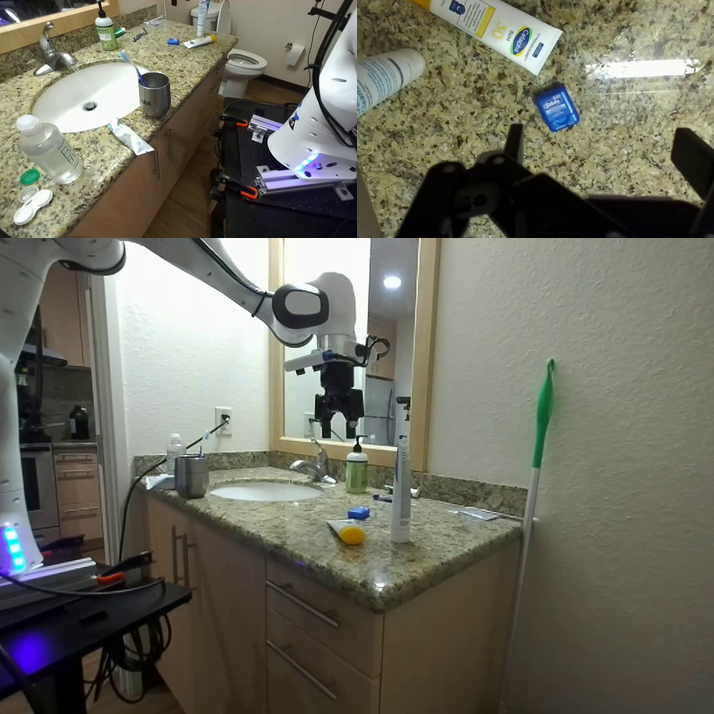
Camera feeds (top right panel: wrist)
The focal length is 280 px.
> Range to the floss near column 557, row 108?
33.3cm
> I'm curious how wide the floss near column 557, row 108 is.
4.2cm
